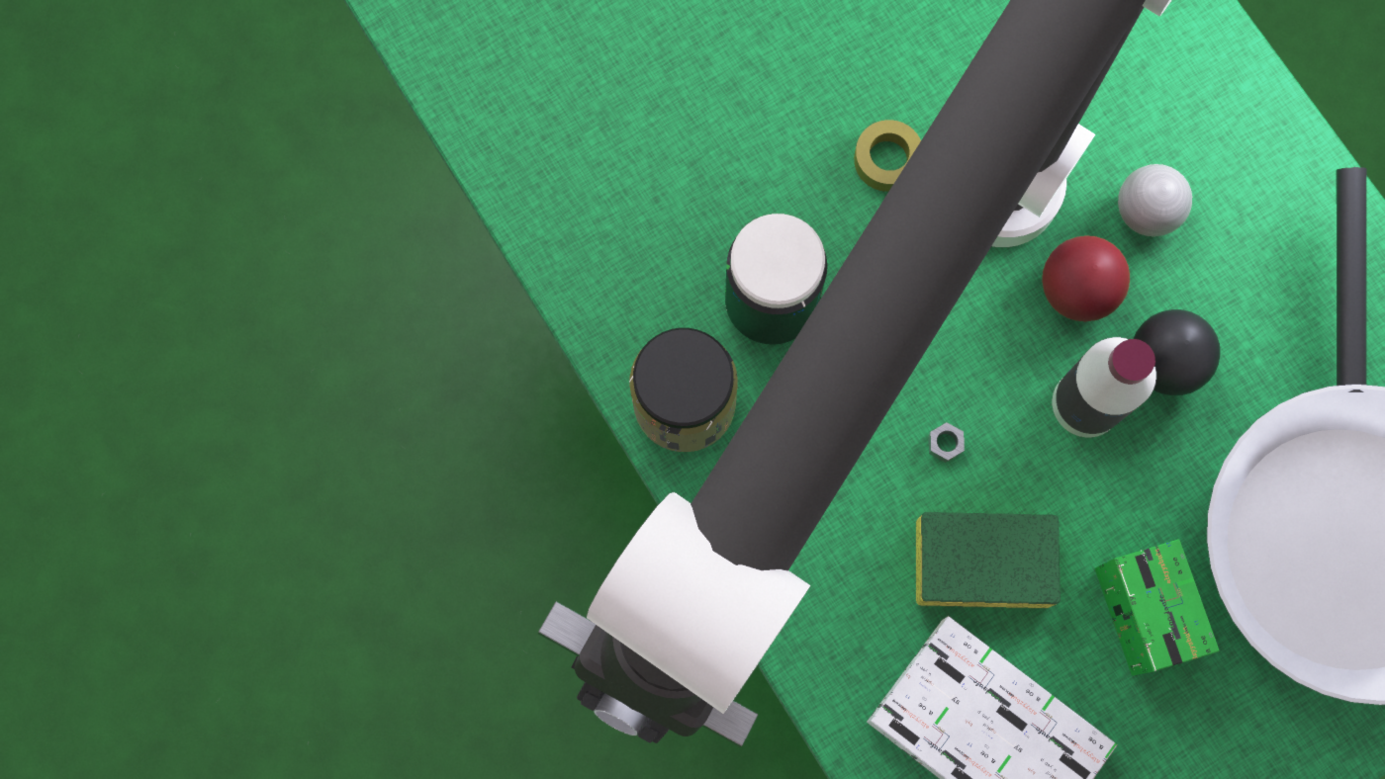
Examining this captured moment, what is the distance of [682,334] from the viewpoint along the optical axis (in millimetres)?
1276

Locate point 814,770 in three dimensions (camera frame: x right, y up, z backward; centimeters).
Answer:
(15.1, -47.3, -215.1)

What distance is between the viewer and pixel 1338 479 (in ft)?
4.417

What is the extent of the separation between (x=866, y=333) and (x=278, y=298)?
5.264 ft

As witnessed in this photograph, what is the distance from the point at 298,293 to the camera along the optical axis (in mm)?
2283

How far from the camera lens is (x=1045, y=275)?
134.6 centimetres

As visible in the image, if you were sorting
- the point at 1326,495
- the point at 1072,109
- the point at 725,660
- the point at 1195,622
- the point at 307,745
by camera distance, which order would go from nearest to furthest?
the point at 725,660 → the point at 1072,109 → the point at 1195,622 → the point at 1326,495 → the point at 307,745

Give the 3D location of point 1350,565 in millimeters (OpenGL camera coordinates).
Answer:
(505, -136, -1332)

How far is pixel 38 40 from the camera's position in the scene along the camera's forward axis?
2359mm

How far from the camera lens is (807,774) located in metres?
2.150

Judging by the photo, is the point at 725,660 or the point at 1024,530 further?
the point at 1024,530

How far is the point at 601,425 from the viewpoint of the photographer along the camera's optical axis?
2243 mm

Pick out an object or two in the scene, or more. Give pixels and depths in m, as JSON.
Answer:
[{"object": "sponge", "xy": [987, 560], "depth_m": 1.299}, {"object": "jar", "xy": [684, 389], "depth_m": 1.267}]

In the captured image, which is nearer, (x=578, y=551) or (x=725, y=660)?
(x=725, y=660)

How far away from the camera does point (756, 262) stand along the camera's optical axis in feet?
4.150

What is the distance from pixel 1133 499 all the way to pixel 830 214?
1.076ft

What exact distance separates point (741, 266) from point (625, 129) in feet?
0.699

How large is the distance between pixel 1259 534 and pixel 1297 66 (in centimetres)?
120.4
